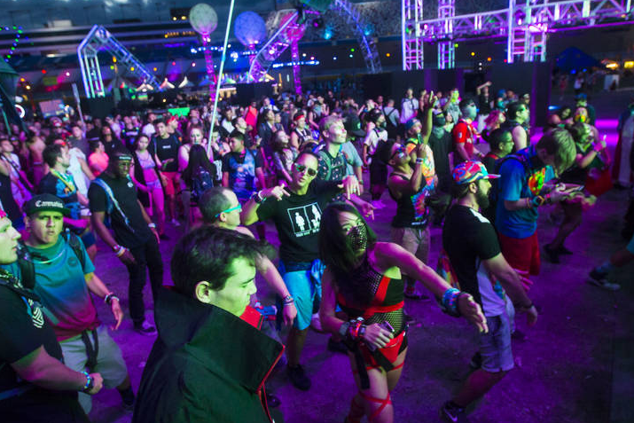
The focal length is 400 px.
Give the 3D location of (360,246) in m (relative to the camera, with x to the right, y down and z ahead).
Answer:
(0.26, 0.21, 2.33)

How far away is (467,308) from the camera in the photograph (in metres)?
2.14

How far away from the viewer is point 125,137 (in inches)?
469

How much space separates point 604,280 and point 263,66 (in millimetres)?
27018

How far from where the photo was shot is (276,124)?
9829mm

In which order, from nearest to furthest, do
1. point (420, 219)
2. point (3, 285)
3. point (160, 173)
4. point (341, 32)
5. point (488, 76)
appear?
point (3, 285) → point (420, 219) → point (160, 173) → point (488, 76) → point (341, 32)

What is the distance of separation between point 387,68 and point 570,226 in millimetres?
52197

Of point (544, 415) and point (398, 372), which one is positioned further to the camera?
point (544, 415)

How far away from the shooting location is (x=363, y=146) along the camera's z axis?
10.4 metres

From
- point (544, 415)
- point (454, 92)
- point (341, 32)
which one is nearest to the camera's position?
point (544, 415)

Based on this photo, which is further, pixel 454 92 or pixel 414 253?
pixel 454 92

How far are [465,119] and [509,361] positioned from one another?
5074 mm

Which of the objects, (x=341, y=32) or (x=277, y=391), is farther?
(x=341, y=32)

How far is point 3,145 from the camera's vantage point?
8.81m

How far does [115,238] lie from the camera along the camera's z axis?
4704mm

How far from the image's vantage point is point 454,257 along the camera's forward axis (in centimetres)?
290

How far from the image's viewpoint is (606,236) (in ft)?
19.6

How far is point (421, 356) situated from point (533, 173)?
2.08 metres

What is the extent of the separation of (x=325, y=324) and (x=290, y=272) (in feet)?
3.41

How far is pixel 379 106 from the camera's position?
13217 mm

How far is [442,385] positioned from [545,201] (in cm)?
185

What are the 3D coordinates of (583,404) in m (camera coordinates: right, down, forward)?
(2.09, 1.51, 3.08)

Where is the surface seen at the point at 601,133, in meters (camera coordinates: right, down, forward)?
(9.93, -2.73, 13.61)
